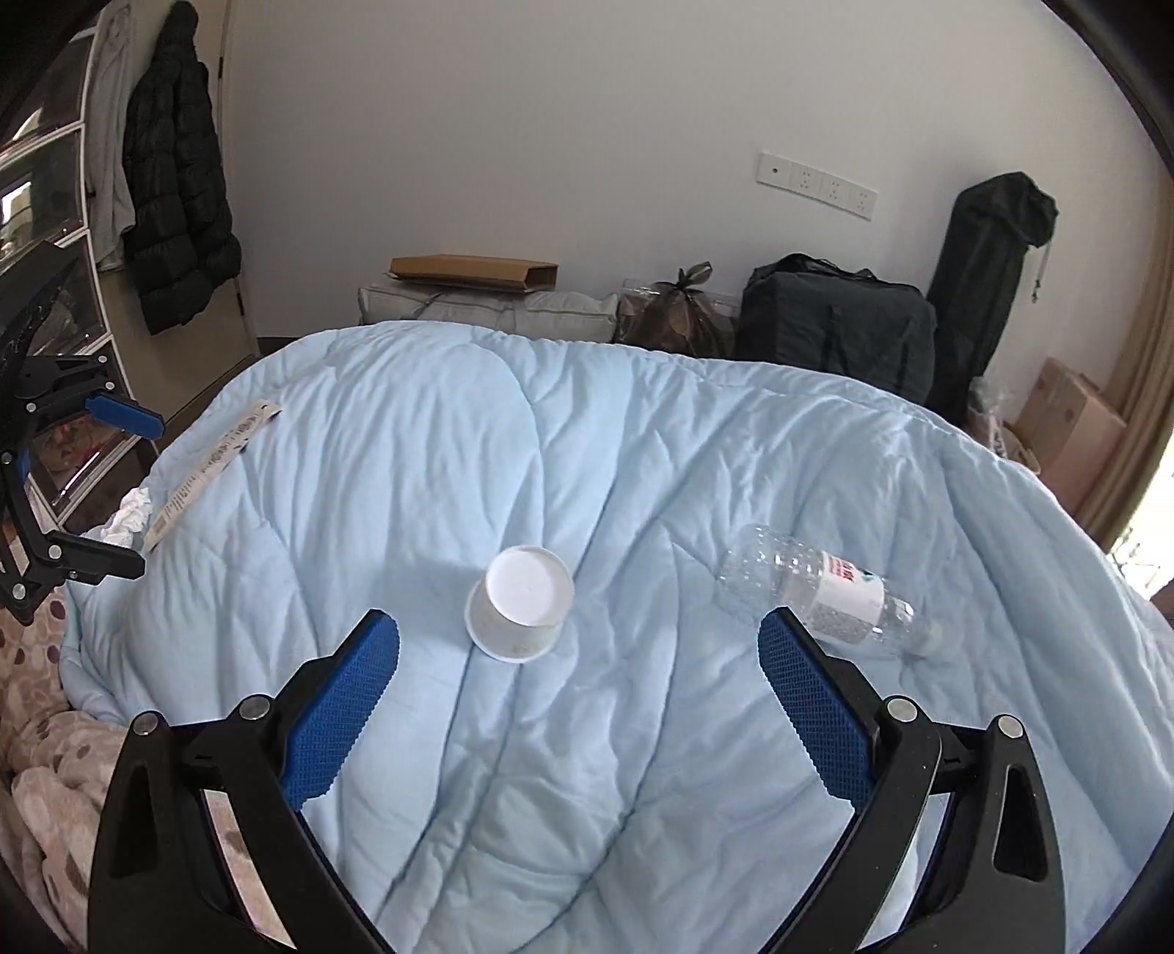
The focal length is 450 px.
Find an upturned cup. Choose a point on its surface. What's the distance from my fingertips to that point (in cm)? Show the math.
Where the fingertips would meet: at (581, 616), depth ≈ 12.9 cm
Upturned cup: at (522, 604), depth ≈ 24.9 cm
Ahead = object depth − fingertip depth = 24.9 − 12.9 = 12.0 cm
Right of the fingertips ≈ -3.2 cm
Down from the fingertips ≈ 2.7 cm
Straight-line distance = √(ahead² + right² + down²) = √(12.0² + (-3.2)² + 2.7²) = 12.7 cm
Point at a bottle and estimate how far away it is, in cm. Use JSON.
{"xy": [822, 588], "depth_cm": 26.6}
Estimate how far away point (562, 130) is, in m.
0.91
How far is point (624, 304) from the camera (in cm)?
106.4
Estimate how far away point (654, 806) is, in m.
0.22
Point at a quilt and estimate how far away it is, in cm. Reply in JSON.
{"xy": [624, 456], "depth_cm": 42.4}
